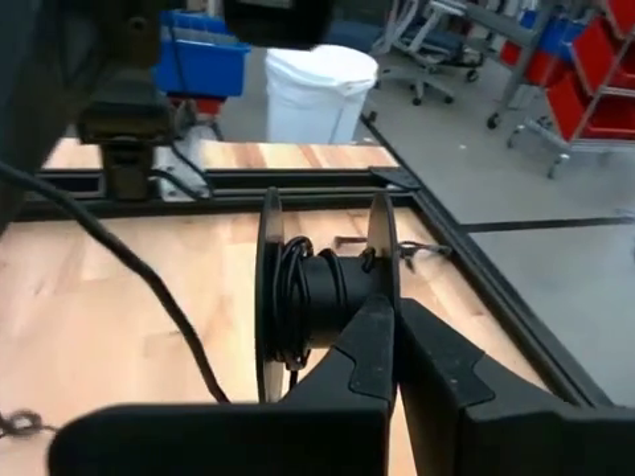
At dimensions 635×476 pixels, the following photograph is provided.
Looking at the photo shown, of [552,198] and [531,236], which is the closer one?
[531,236]

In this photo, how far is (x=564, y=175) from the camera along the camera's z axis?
2779 mm

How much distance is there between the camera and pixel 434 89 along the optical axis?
12.130 feet

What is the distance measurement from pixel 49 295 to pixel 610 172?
3.559 metres

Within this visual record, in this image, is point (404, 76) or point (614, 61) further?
point (404, 76)

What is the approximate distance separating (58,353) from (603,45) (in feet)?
10.075

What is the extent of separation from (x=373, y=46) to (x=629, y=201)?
6.404ft

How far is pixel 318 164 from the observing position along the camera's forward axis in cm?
66.5

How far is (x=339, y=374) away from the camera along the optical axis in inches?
2.56

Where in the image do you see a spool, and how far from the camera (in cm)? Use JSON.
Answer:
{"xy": [319, 291], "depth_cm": 12.5}

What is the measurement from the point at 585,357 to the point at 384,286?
1.781 meters

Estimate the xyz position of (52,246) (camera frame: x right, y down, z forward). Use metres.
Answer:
(-0.261, 0.009, 0.444)

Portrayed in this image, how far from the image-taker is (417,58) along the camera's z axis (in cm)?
330.5

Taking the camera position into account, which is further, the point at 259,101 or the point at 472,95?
the point at 472,95

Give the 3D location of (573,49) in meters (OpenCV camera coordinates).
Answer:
(1.655, -1.221, 2.616)

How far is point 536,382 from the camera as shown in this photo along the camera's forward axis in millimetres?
402

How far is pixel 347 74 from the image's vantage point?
1.599m

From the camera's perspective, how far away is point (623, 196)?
270.8 centimetres
